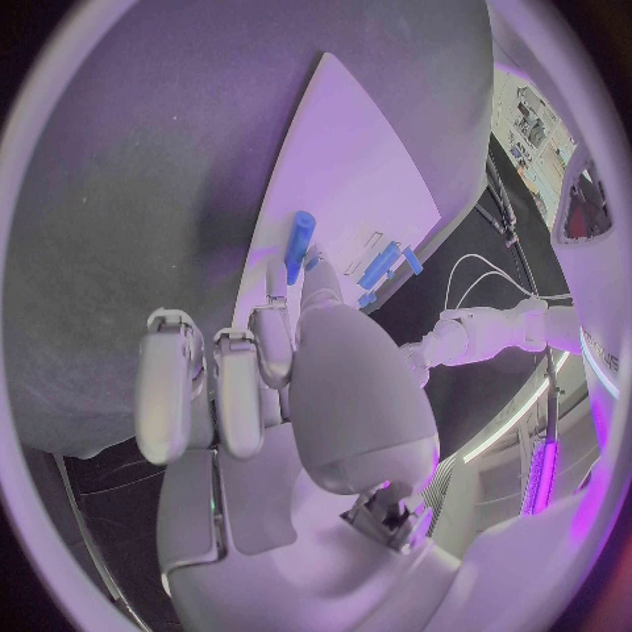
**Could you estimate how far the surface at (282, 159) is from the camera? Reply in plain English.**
The picture puts the surface at (282, 159) at a depth of 7.3 centimetres.

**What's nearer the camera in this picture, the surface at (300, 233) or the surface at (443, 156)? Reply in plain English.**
Between the surface at (300, 233) and the surface at (443, 156), the one that comes first in depth is the surface at (300, 233).

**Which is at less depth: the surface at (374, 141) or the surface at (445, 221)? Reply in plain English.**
Out of the surface at (374, 141) and the surface at (445, 221), closest to the camera is the surface at (374, 141).

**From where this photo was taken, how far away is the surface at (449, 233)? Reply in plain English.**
In camera coordinates, the surface at (449, 233) has a depth of 55.2 centimetres.

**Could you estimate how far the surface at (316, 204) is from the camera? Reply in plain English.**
The surface at (316, 204) has a depth from the camera of 10.8 centimetres.

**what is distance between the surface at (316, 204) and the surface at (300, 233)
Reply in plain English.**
The distance separating the surface at (316, 204) and the surface at (300, 233) is roughly 2.1 centimetres.

